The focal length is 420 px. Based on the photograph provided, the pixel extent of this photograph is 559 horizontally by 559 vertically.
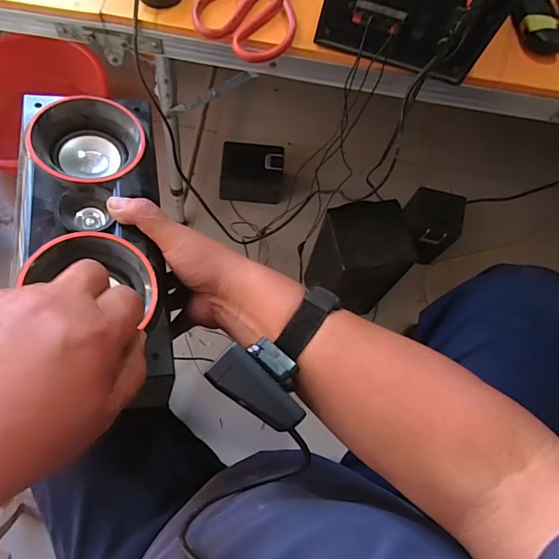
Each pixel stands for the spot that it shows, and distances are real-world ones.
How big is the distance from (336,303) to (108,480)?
0.874 feet

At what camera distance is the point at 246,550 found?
243mm

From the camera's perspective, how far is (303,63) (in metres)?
0.510

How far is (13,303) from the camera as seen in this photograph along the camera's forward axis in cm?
17.8

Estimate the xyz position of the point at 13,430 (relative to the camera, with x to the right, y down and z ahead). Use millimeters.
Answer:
(-111, 63, 156)

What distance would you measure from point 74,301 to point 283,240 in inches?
32.26

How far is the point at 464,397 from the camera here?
0.253m

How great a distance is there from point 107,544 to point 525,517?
33.0cm

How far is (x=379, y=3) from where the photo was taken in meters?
0.430

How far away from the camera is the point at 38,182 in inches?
12.53

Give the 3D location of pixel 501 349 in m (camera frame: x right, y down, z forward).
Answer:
(0.218, 0.073, 0.452)

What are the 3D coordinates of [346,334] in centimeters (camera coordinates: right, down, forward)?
(4.3, 3.8, 29.2)

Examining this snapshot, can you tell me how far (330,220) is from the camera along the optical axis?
714mm

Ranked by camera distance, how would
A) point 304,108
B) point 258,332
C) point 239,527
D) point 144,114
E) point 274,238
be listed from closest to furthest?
point 239,527 < point 258,332 < point 144,114 < point 274,238 < point 304,108

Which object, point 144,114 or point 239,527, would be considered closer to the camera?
point 239,527

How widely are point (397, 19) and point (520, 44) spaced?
18.6cm

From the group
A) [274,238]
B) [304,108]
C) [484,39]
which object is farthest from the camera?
[304,108]

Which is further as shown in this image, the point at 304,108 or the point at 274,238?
the point at 304,108

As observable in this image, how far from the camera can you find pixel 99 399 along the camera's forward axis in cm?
18.7

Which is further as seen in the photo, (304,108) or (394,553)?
(304,108)

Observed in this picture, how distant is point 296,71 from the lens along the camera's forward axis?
1.696ft

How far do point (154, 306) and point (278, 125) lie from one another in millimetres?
969

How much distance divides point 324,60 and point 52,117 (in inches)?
12.04
